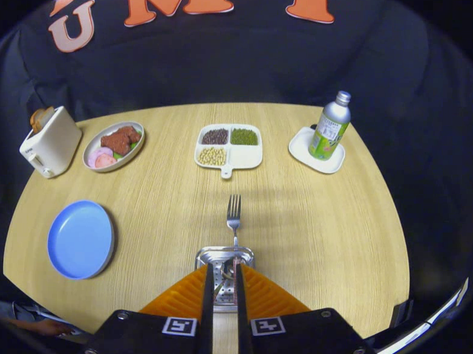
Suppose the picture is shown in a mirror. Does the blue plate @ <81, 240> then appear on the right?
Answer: yes
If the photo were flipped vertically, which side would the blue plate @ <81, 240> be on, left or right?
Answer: left
